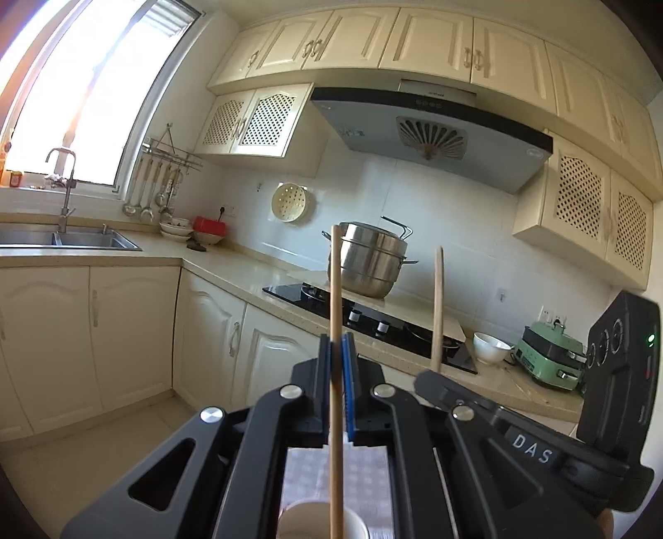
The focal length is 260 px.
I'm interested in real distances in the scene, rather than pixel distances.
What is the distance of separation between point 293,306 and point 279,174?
0.963 meters

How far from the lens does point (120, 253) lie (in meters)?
0.678

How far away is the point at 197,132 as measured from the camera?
4.140ft

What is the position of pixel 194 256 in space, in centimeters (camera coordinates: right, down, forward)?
(-63.2, -9.5, 103.1)

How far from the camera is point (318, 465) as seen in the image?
12.31 inches

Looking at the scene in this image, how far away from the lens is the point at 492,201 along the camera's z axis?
102.1cm

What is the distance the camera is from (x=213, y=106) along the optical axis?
125.7cm

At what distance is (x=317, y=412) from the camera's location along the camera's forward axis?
71mm

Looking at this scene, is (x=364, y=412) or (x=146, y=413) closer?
(x=364, y=412)

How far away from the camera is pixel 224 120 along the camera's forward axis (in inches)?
47.79

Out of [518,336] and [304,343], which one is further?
[518,336]

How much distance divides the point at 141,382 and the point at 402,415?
1288 millimetres

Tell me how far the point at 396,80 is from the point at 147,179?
54.38 inches

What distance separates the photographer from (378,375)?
0.301 feet

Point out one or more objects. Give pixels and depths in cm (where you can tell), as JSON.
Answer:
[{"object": "wooden chopstick", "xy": [336, 286]}, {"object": "cup", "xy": [323, 518]}, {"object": "steel pot", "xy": [369, 259], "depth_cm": 89.2}]

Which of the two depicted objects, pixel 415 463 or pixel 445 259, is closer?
pixel 415 463

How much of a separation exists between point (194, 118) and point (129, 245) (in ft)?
3.080

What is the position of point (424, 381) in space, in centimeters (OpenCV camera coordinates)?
(5.9, 6.7, 14.9)
